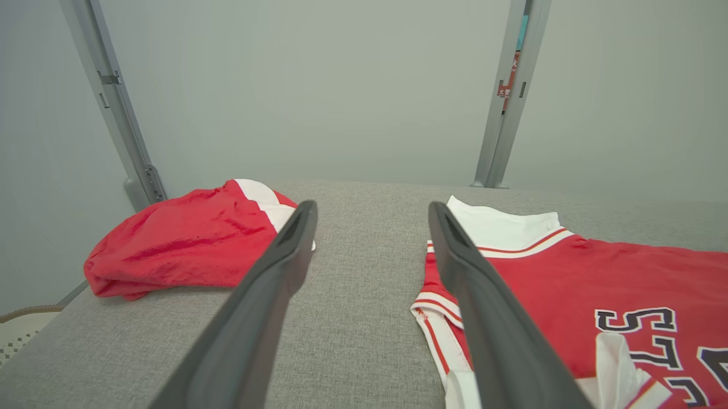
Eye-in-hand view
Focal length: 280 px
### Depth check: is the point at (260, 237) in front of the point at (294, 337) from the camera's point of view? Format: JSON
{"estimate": false}

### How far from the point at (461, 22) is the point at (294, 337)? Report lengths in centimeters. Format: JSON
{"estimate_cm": 66.2}

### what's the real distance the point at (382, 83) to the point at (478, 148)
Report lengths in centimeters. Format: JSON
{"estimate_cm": 29.4}

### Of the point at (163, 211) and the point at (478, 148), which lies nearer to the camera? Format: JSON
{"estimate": "point at (163, 211)"}

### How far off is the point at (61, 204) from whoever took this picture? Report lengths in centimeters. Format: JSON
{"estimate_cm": 55.9}

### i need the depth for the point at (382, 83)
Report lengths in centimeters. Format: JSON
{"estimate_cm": 66.1}

